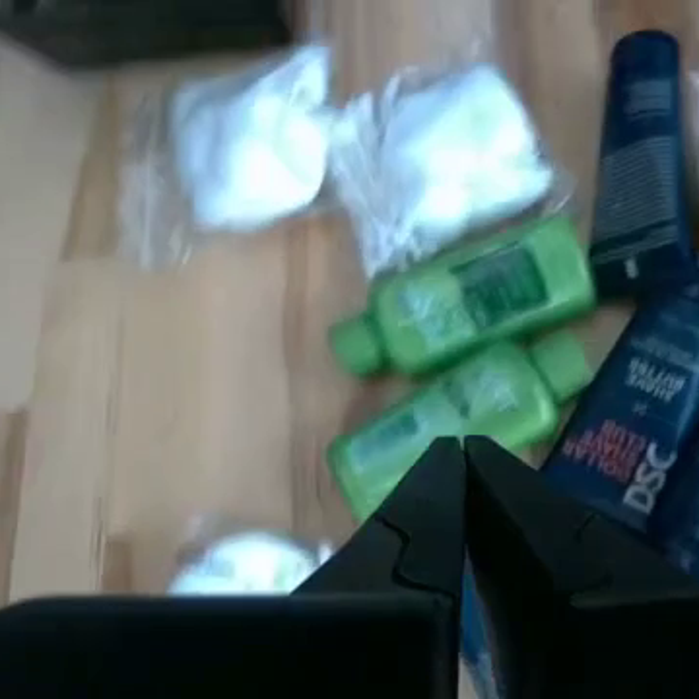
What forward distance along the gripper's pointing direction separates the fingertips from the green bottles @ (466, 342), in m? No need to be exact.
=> About 0.12 m, forward only.
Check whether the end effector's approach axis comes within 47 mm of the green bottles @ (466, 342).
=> Yes
